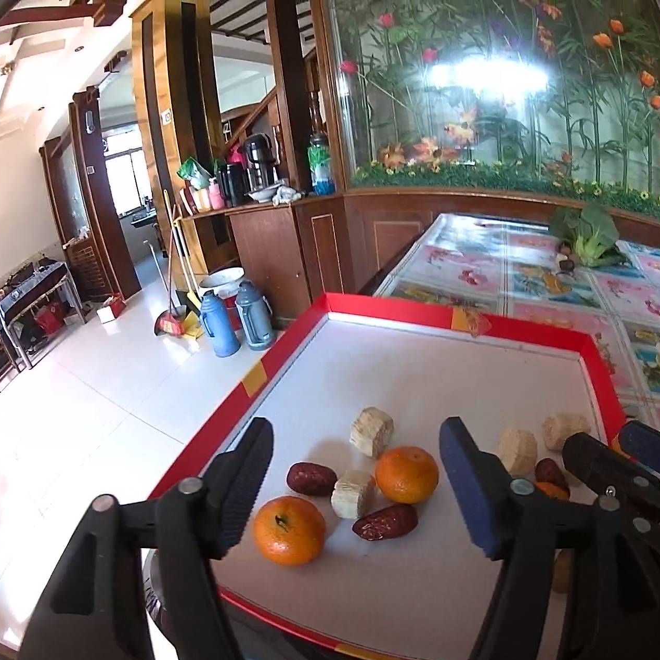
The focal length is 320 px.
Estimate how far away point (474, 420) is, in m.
0.195
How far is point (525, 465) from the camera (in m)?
0.144
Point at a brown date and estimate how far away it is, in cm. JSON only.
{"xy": [391, 522], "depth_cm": 13.2}
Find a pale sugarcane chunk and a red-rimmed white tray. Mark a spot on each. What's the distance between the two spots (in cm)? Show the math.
Pale sugarcane chunk: at (371, 432), depth ≈ 16.7 cm
Red-rimmed white tray: at (409, 602), depth ≈ 10.7 cm
Gap in the image plane ≈ 6.9 cm
Depth gap = 16.7 - 10.7 = 6.0 cm
Total distance = sqrt(gap in the image plane^2 + depth gap^2) = sqrt(6.9^2 + 6.0^2) = 9.1 cm
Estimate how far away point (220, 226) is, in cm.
180.4
